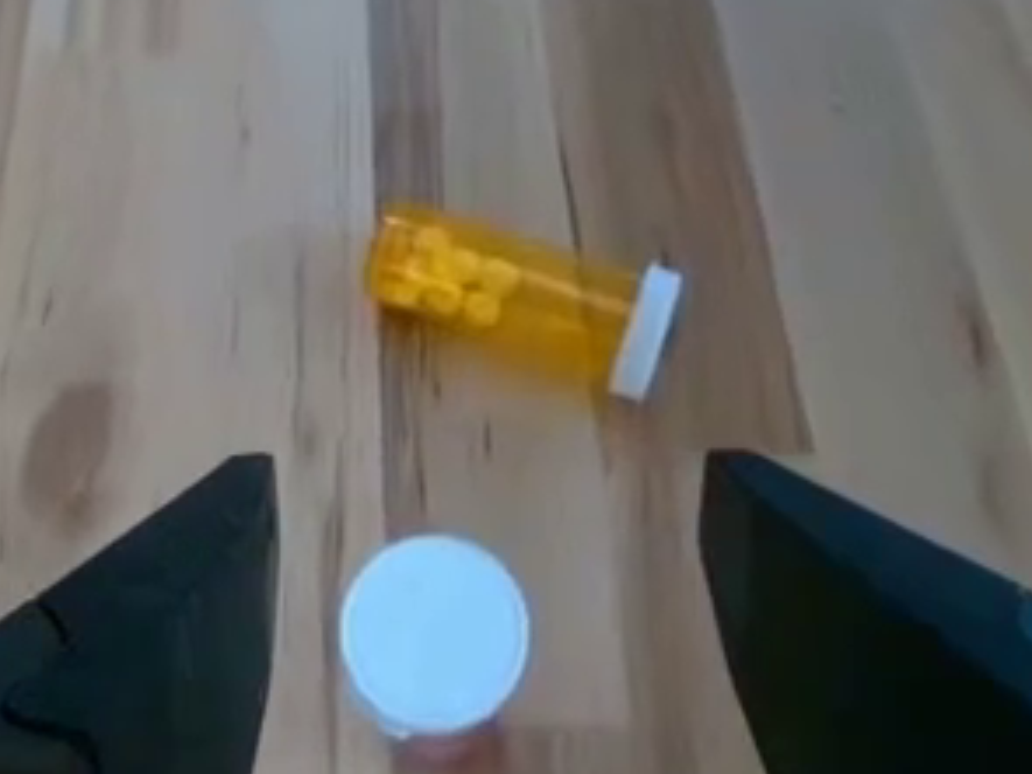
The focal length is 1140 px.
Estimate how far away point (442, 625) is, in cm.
15.7
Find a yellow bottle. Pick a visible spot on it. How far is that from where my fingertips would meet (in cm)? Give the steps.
Where the fingertips would meet: pixel (512, 496), depth ~ 10.9 cm
Yellow bottle: pixel (575, 316), depth ~ 23.1 cm
Ahead = object depth - fingertip depth = 23.1 - 10.9 = 12.2 cm
Right of the fingertips ~ 2.5 cm
Down from the fingertips ~ -1.6 cm
Total distance = sqrt(ahead**2 + right**2 + down**2) = sqrt(12.2**2 + 2.5**2 + (-1.6)**2) = 12.6 cm
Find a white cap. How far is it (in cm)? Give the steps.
Pixel: (435, 628)
Edge pixels: (433, 537), (433, 737)
Size in pixels = 737 - 537 = 200 px
Physical size ~ 2.7 cm
Distance = focal length * physical size / size in pixels = 1140 * 2.7 / 200 = 15.4 cm
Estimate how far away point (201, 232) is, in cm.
26.1
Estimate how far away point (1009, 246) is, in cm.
25.3
